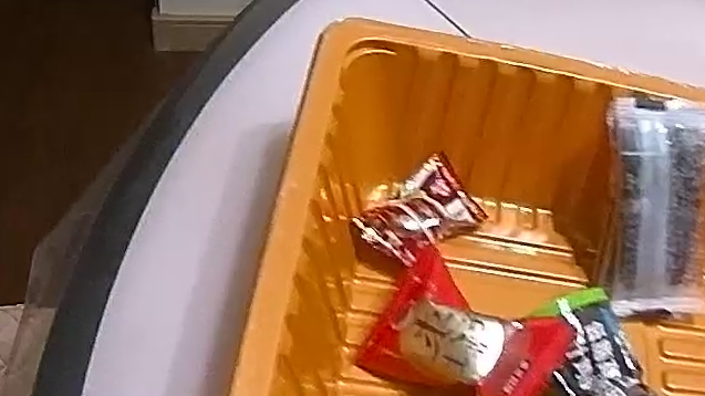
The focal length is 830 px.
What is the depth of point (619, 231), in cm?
33.1
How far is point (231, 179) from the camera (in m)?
0.35
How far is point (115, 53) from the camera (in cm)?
143.9
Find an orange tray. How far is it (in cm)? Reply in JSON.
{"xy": [392, 96], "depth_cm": 33.5}
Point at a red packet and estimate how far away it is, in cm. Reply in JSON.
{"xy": [428, 336], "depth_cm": 28.9}
